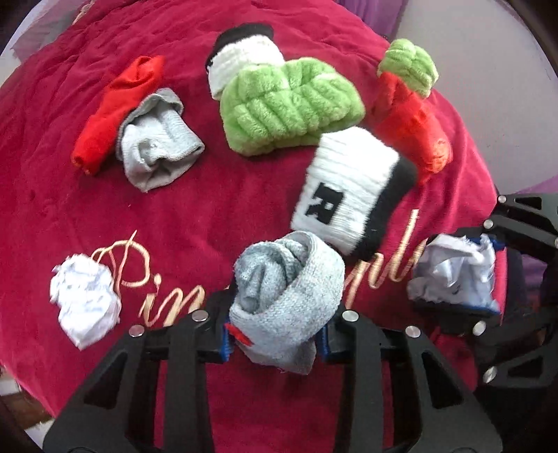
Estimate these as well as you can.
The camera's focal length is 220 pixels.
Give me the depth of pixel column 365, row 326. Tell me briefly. Depth: 7.0 centimeters.
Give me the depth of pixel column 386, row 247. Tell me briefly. Depth: 12.4 centimeters.
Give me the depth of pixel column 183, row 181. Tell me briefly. Depth: 15.6 centimeters.
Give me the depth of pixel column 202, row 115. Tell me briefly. Depth: 17.0 centimeters.
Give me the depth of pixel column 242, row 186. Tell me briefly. Depth: 15.4 centimeters.
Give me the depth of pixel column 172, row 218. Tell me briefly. Depth: 15.0 centimeters.
